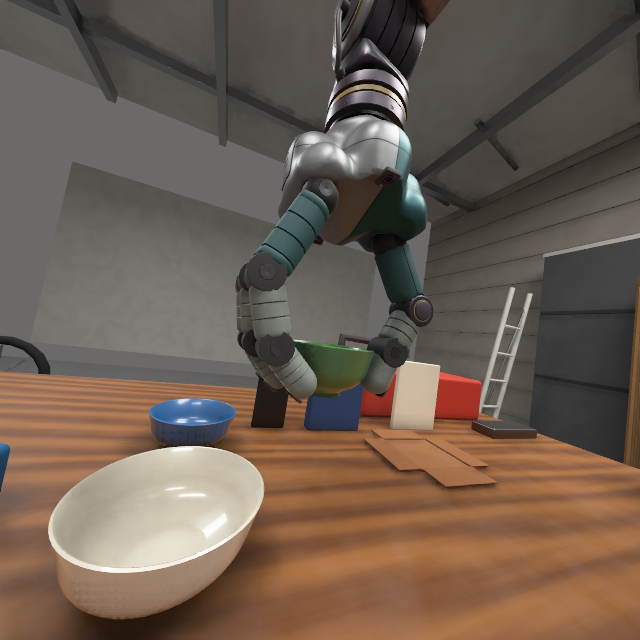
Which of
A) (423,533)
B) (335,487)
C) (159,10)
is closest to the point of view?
(423,533)

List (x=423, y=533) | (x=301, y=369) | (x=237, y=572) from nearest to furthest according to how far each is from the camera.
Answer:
(x=301, y=369) → (x=237, y=572) → (x=423, y=533)

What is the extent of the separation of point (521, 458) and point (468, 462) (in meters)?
0.199

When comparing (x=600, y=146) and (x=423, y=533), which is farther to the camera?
(x=600, y=146)

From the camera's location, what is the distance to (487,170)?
375.0cm

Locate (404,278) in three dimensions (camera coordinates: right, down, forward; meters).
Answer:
(0.088, -0.043, 0.253)

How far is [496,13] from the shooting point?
80.99 inches

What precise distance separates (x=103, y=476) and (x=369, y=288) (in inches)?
319.94

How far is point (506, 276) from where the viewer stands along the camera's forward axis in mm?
3784

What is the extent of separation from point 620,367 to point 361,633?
353.7 centimetres

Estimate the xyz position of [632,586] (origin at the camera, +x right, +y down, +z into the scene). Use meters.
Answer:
(0.328, 0.279, 0.255)

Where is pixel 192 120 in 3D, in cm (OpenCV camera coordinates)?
(-192.2, -300.8, 367.1)

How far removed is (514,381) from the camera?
3.440m

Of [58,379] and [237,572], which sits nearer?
[237,572]

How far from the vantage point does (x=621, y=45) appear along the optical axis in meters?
2.134

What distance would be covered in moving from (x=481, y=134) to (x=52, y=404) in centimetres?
420.8

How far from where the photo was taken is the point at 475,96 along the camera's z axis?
2728 mm

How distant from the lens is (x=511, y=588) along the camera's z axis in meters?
0.231

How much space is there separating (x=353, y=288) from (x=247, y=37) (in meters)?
5.941

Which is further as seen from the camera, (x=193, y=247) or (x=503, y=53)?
(x=193, y=247)

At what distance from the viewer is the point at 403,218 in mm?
228

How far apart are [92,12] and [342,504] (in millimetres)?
4674

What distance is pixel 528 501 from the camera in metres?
0.388
